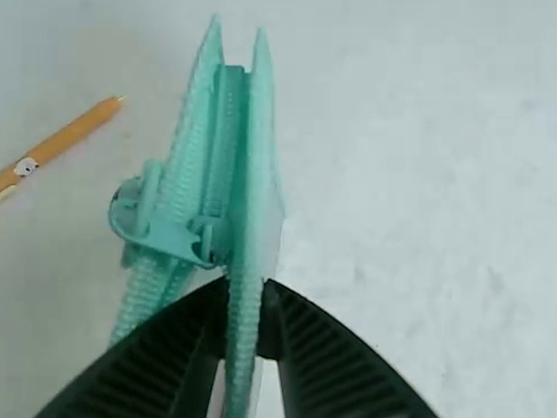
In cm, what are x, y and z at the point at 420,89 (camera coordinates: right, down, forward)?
(9.0, -7.6, 33.3)

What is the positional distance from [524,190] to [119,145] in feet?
0.835

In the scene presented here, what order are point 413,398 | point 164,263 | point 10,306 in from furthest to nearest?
point 10,306 → point 164,263 → point 413,398

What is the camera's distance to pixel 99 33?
0.330 metres

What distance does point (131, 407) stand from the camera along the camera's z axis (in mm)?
86

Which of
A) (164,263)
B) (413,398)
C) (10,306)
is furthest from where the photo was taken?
(10,306)

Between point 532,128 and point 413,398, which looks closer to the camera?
point 413,398

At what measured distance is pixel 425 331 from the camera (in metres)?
0.320

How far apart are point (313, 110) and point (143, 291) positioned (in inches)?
8.78

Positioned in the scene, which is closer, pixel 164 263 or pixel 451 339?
pixel 164 263

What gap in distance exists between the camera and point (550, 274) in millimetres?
326

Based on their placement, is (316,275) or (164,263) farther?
(316,275)

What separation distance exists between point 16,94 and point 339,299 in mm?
242

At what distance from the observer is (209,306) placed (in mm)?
120

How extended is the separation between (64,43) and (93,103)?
0.044 meters

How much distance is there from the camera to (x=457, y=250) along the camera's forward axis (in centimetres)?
32.5

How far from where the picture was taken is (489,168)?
330 millimetres

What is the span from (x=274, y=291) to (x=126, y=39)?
257 millimetres

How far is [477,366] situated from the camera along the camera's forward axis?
0.319 meters

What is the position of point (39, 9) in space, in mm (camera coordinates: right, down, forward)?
(-156, -130, 330)

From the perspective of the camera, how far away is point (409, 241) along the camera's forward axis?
1.063ft

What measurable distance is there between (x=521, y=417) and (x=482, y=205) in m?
0.128

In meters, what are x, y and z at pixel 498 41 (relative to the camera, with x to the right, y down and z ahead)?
(0.140, -0.107, 0.338)
